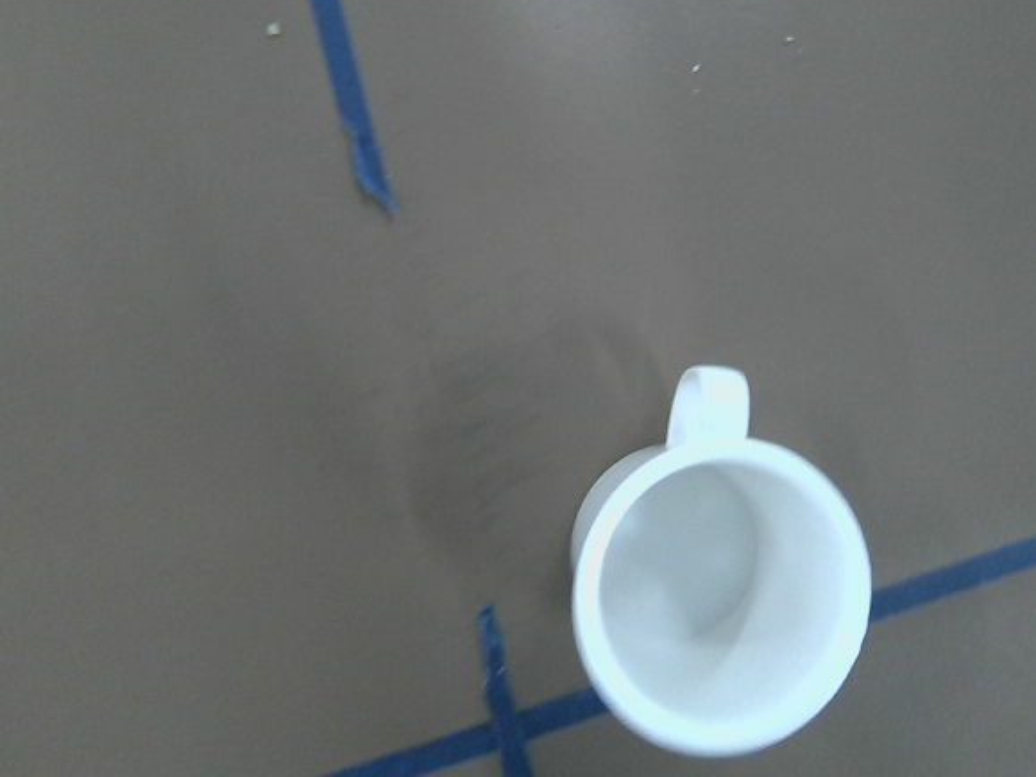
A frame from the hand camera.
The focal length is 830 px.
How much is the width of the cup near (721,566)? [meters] 0.085
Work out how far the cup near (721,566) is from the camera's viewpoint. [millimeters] 266
